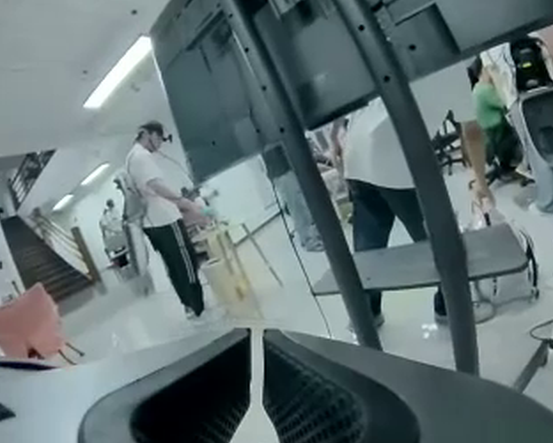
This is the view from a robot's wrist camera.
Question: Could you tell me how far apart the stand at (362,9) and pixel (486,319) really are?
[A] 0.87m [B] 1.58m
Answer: [B]

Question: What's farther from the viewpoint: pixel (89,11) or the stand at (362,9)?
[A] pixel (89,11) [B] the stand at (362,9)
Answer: [A]

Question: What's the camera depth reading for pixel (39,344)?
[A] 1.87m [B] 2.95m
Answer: [A]

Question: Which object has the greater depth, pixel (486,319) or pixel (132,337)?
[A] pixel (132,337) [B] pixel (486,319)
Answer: [A]

